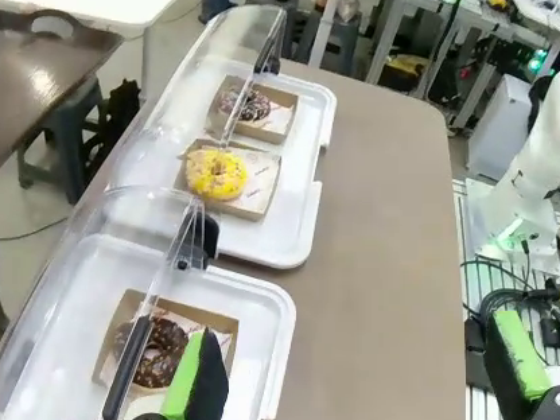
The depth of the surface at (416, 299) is 74.5 cm.
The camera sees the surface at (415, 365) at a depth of 65.9 cm.
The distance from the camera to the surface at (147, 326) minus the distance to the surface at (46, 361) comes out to -13.1 cm.
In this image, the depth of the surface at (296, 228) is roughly 77.6 cm.
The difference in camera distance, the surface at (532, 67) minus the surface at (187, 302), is 226.8 cm.
